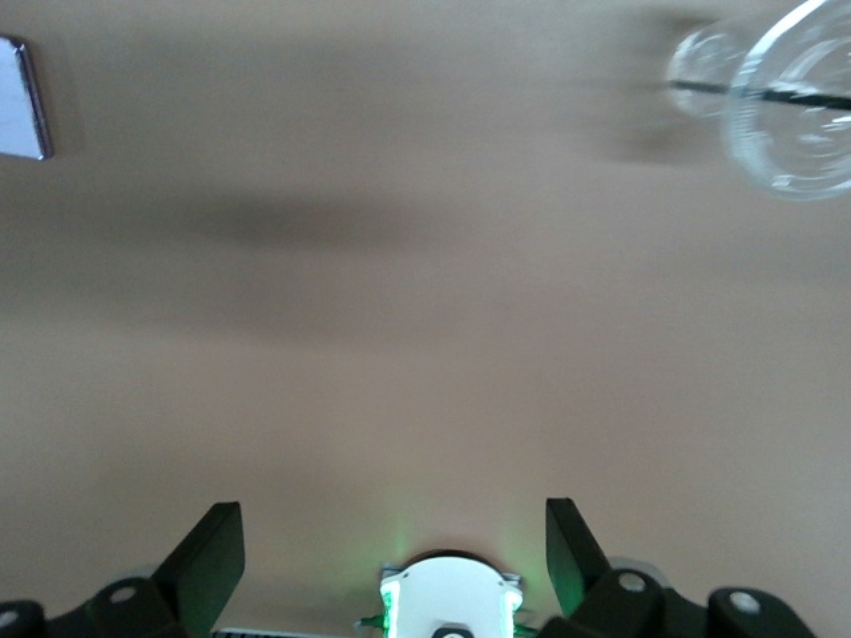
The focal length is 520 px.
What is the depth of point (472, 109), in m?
0.39
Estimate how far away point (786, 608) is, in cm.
9.6
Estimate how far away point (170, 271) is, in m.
0.48
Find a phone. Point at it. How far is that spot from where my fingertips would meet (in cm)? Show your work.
Where the fingertips would meet: at (395, 508), depth ≈ 16.4 cm
Phone: at (23, 114), depth ≈ 39.7 cm
Ahead = object depth - fingertip depth = 39.7 - 16.4 = 23.3 cm
Right of the fingertips ≈ -30.5 cm
Down from the fingertips ≈ -22.0 cm
Distance = √(ahead² + right² + down²) = √(23.3² + (-30.5)² + (-22.0)²) = 44.2 cm
